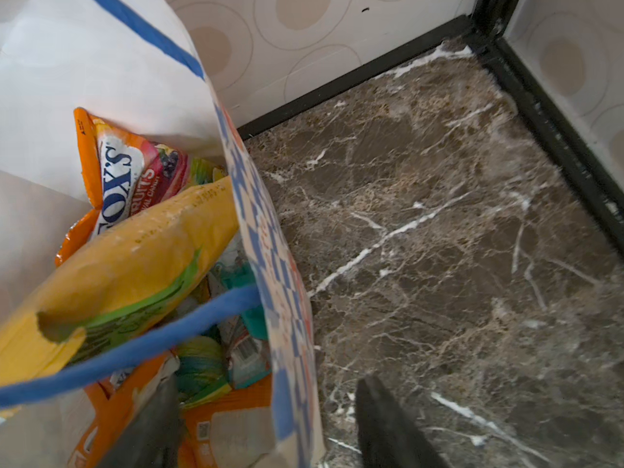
Find the distance between the surface at (542, 89) and the camera. Answer in meters. Number only.
0.393
Camera-wise, the surface at (277, 86) or the surface at (112, 98), which is closer?
surface at (112, 98)
Is the separation between the surface at (240, 66) and the camera under 0.6 m?
yes
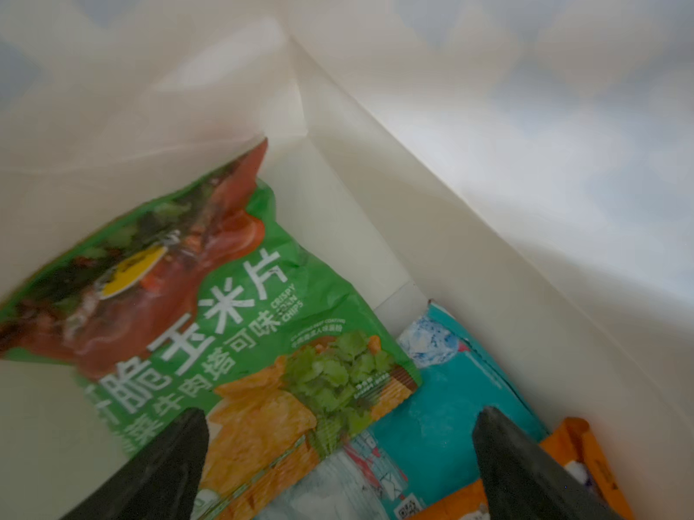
Find the distance between the surface at (255, 293) and the camera. Answer in meters. Number only.
0.108
Camera-wise, the surface at (88, 364) or the surface at (282, 495), which is closer?
surface at (88, 364)
Is the separation between the surface at (88, 287) and the camera under 0.07 m?
no
